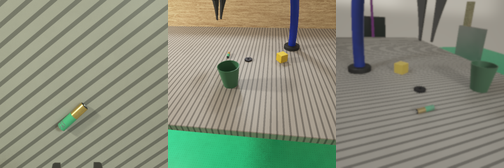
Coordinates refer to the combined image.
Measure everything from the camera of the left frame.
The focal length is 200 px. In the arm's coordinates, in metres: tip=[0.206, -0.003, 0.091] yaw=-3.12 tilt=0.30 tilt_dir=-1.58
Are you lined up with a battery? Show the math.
Battery: at (72, 116)
Spot straight below the gripper: (75, 86)
Offset right in the picture ~ -0.004 m
Offset up in the picture ~ -0.043 m
Picture right, in the arm's axes = (cos(yaw), sin(yaw)) = (cos(-3.12), sin(-3.12)) = (-1.000, -0.022)
Picture up, in the arm's axes = (-sin(yaw), cos(yaw)) = (0.022, -1.000)
Move = offset right * picture right + offset up * picture up = -0.004 * (-1.000, -0.022) + (-0.043) * (0.022, -1.000) = (0.003, 0.043) m
New position = tip + move = (0.206, -0.003) + (0.003, 0.043) = (0.209, 0.040) m
Length of the move = sqrt(0.003**2 + 0.043**2) = 0.043 m
Lined up (within 0.02 m)? 0.043 >= 0.02, so no
